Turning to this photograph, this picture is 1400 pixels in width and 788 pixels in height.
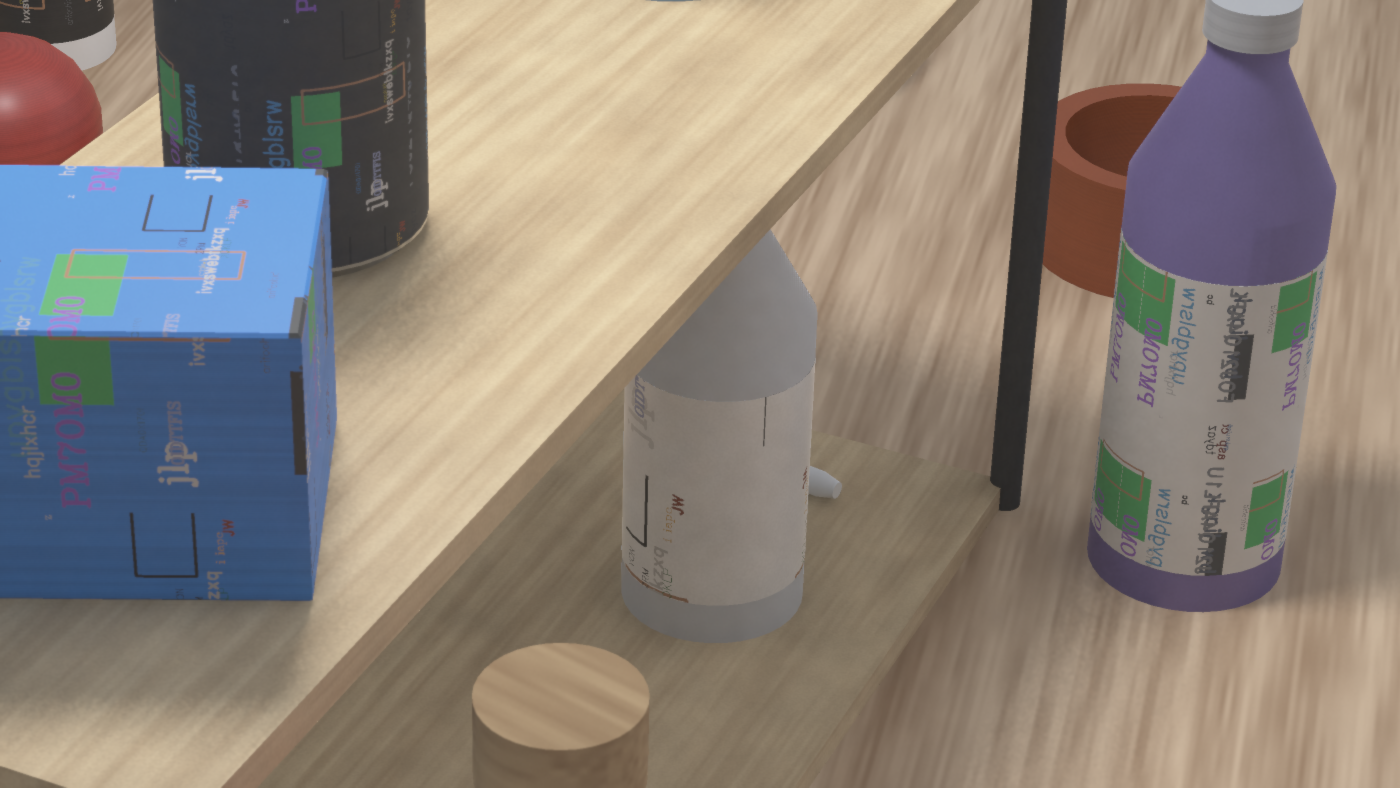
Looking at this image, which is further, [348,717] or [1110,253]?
[1110,253]

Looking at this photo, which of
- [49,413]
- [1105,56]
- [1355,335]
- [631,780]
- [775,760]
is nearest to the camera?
[631,780]

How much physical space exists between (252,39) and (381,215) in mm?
59

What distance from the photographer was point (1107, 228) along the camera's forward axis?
4.148 ft

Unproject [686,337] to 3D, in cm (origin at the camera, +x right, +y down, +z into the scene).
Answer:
(-0.4, -1.7, 100.5)

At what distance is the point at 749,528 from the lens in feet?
3.41

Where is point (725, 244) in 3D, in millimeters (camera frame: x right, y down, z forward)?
(6, -38, 827)

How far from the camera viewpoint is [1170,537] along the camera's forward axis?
1084 mm

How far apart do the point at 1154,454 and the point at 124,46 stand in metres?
0.58

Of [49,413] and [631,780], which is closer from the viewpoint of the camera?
[631,780]

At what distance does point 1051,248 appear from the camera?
1.29 meters

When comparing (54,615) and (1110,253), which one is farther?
(1110,253)

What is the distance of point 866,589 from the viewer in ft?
3.57

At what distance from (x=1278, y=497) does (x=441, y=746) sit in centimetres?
29.3

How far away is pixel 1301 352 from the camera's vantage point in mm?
1058

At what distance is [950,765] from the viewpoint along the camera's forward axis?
102.3 cm

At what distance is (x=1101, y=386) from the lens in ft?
4.01

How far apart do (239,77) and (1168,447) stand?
0.41 metres

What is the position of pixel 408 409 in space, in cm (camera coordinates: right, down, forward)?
(-6.8, 0.4, 75.6)

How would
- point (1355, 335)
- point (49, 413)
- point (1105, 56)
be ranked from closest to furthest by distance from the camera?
1. point (49, 413)
2. point (1355, 335)
3. point (1105, 56)

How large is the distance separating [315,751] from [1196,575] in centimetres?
30.1

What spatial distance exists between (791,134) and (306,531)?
0.25 meters

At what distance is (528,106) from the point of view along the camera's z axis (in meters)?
0.89
